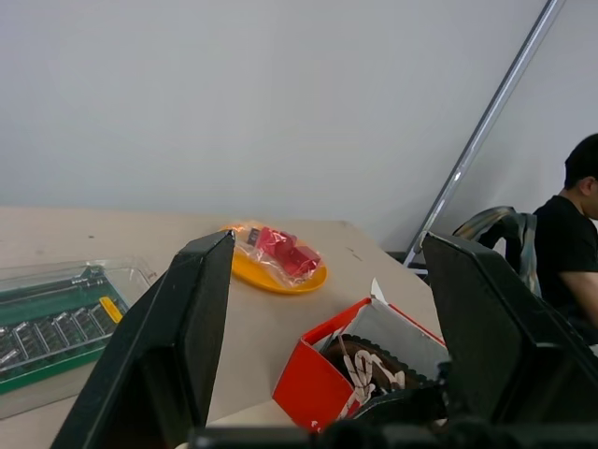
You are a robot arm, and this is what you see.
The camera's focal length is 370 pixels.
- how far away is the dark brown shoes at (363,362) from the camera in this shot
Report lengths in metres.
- 0.323 m
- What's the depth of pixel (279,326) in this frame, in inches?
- 18.4 in
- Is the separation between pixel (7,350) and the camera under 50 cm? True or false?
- true
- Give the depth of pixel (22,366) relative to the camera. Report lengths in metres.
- 0.282 m
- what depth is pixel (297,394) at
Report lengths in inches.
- 13.7 in
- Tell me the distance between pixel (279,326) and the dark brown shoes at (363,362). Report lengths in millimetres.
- 166 mm
